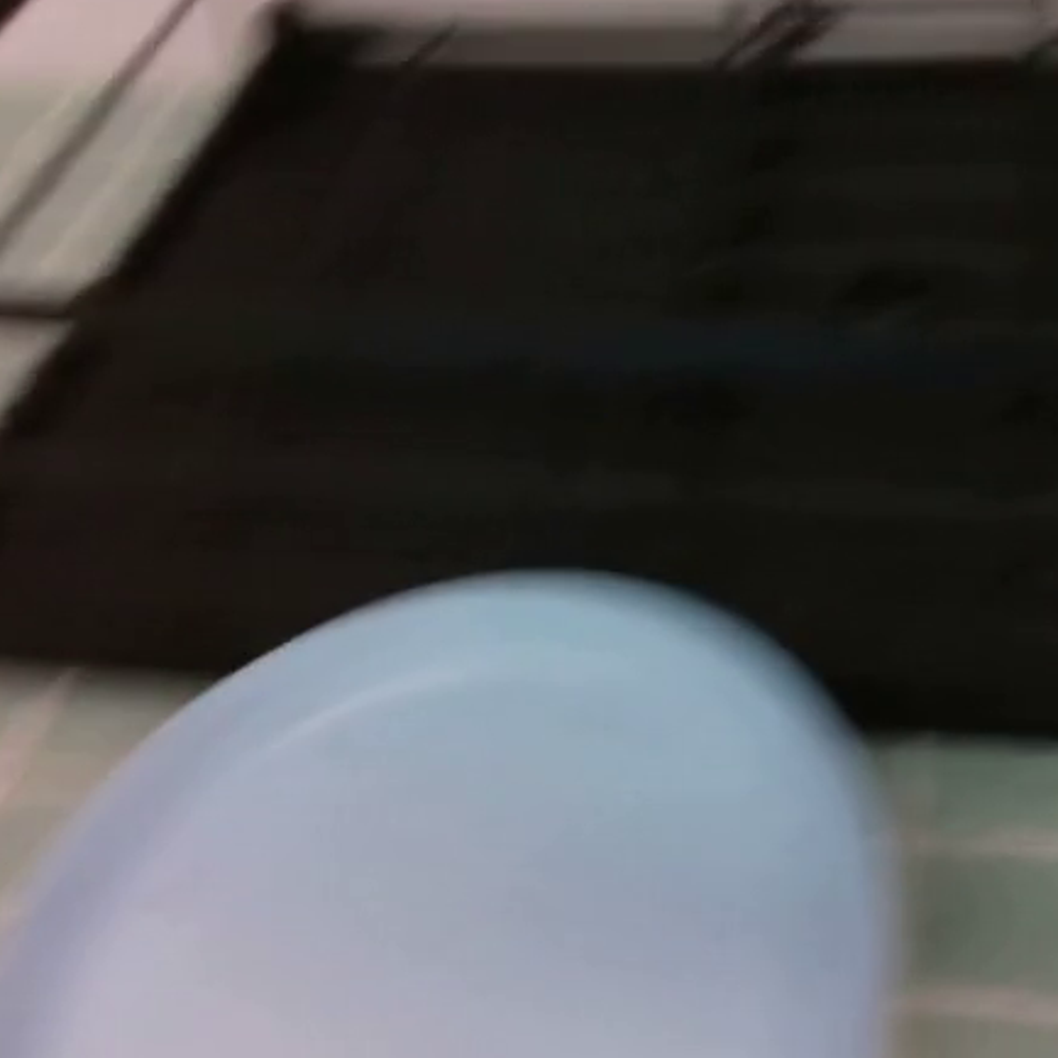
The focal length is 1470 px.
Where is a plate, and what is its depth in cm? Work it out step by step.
Position in the image: (450, 841)
Endpoints: (79, 816), (875, 816)
Apparent size = 875 − 79 = 796 px
True size ≈ 18.7 cm
Distance = focal length × true size / apparent size = 1470 × 18.7 / 796 = 34.5 cm
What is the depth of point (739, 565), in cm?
41.0
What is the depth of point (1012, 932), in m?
0.34
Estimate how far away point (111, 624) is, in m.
0.41
